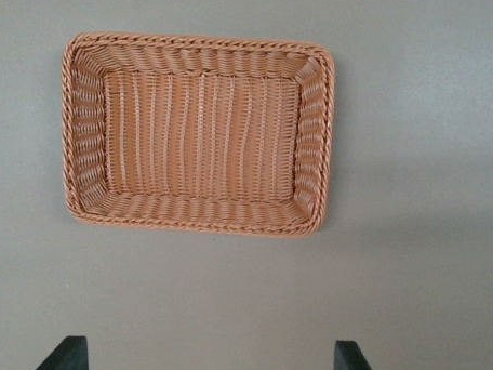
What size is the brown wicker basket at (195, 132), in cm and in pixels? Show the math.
Real size: about 34.7 cm
Opposite edges: (63, 127), (329, 140)
Apparent size = sqrt((329 - 63)^2 + (140 - 127)^2) = 266 px
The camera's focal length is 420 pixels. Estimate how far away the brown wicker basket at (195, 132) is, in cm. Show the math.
Distance from the camera = focal length * real size / apparent size = 420 * 34.7 / 266 = 54.8 cm
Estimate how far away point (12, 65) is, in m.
0.596
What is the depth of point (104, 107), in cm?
60.2
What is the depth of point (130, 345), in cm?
65.4
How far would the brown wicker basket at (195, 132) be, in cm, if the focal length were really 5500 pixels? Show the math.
Distance from the camera = focal length * real size / apparent size = 5500 * 34.7 / 266 = 717.5 cm
